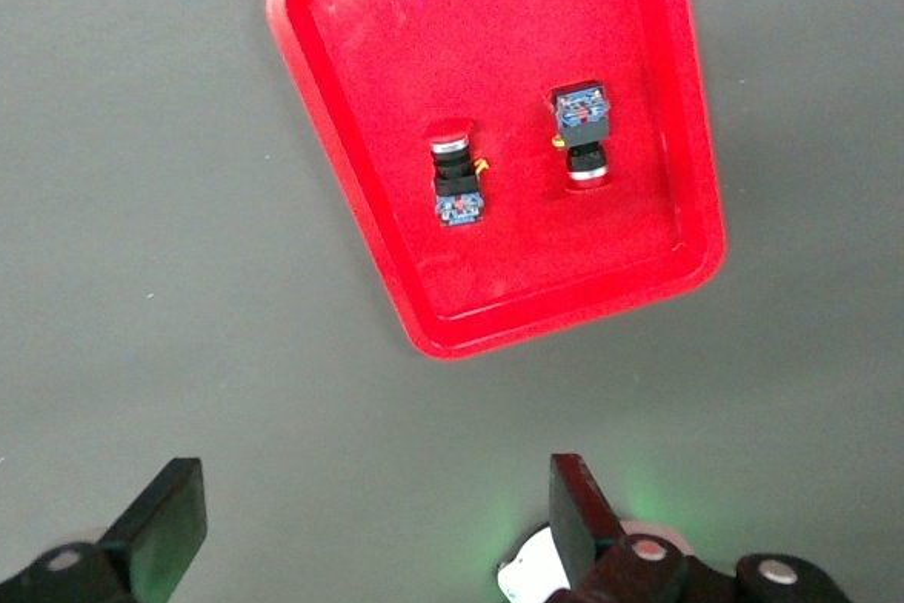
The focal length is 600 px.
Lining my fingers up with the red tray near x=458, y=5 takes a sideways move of 3.9cm right.
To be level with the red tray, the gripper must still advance 27.1cm.
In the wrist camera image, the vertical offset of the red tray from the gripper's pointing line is 22.4cm up.
